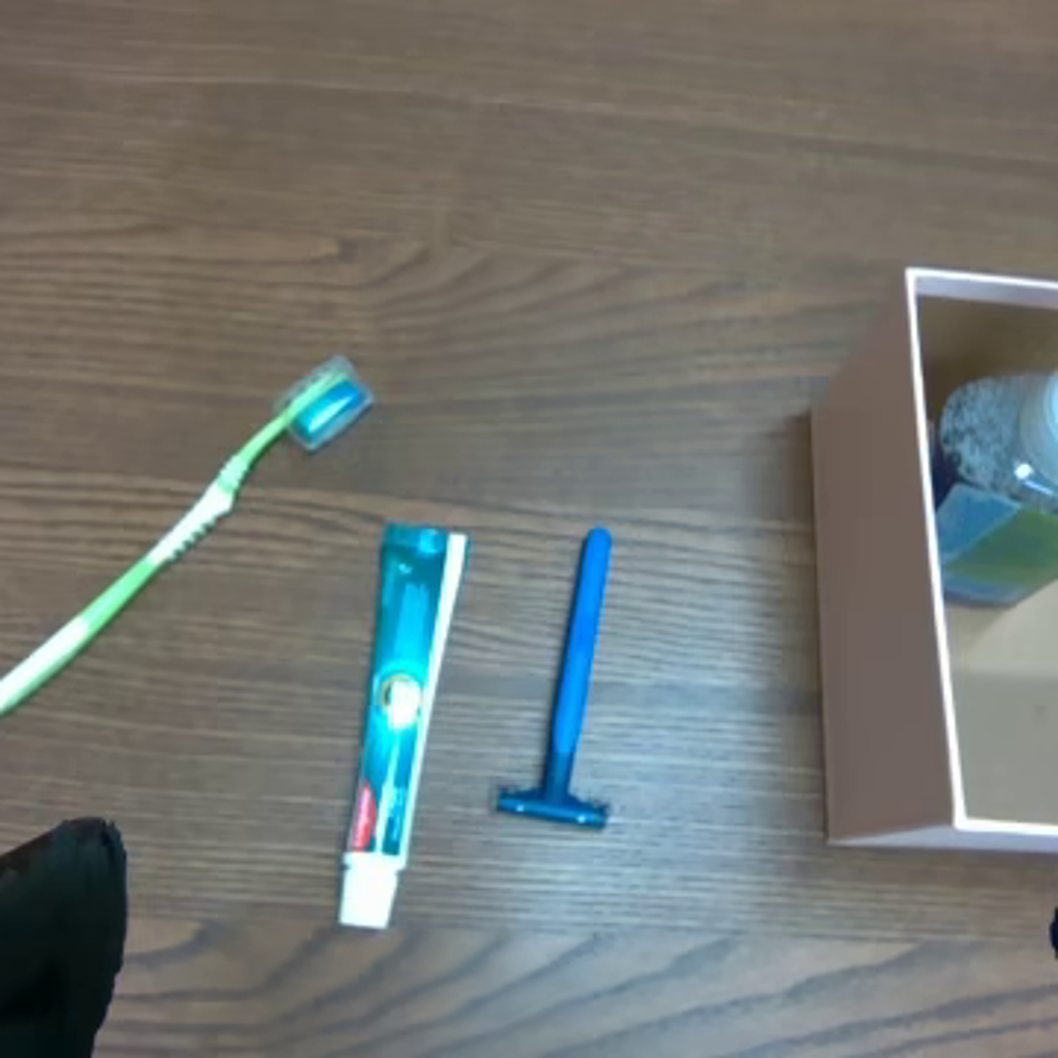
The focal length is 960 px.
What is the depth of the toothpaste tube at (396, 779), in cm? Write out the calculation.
Actual size: about 14.6 cm
Endpoints: (378, 926), (427, 526)
Size in the image = sqrt((427 - 378)^2 + (926 - 526)^2) = 403 px
Depth = focal length * actual size / size in the image = 960 * 14.6 / 403 = 34.8 cm
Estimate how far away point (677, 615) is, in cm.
38.2
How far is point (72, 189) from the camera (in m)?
0.42
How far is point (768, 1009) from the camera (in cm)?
33.4
